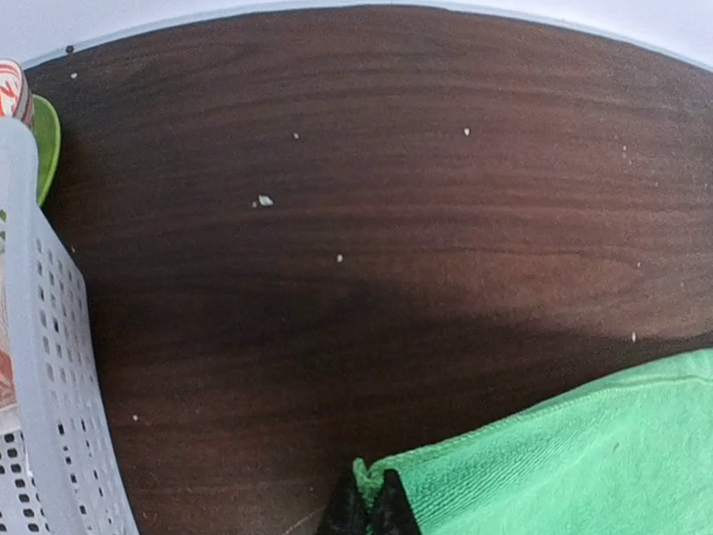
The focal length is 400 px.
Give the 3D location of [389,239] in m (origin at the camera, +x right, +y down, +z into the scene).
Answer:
(0.018, -0.015, 0.221)

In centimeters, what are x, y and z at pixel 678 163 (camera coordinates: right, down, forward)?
(28.7, -9.7, 26.6)

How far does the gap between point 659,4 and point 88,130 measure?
546 millimetres

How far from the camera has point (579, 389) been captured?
20.3 cm

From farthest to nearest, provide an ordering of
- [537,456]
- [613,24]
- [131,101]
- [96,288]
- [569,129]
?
[613,24] > [569,129] > [131,101] > [96,288] > [537,456]

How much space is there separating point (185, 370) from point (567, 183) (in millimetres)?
267

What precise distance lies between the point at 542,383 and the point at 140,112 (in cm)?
31.3

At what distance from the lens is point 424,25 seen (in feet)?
0.907

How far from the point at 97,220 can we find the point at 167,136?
7.1 cm

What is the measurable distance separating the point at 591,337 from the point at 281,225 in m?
0.199

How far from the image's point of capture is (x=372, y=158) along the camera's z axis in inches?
9.27

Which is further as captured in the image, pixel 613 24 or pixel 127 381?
pixel 613 24

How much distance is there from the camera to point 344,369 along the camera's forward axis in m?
0.200

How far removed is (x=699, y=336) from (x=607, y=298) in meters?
0.104

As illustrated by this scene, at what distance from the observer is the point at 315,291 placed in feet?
0.688

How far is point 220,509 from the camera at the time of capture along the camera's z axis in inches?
6.80

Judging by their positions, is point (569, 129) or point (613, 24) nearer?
point (569, 129)

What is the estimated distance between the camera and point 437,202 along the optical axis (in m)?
0.230

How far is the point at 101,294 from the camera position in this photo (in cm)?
19.9

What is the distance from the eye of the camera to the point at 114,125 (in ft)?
0.758

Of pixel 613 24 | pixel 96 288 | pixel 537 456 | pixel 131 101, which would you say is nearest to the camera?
pixel 537 456

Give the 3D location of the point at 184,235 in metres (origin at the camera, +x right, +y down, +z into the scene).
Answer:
(-0.099, -0.019, 0.213)

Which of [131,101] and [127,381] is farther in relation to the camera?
[131,101]
